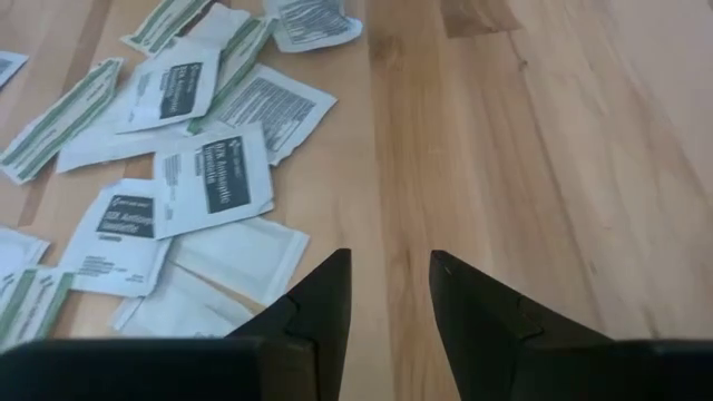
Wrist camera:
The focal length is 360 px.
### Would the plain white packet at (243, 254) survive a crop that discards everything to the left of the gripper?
no

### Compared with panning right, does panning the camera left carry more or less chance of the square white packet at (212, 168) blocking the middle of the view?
more

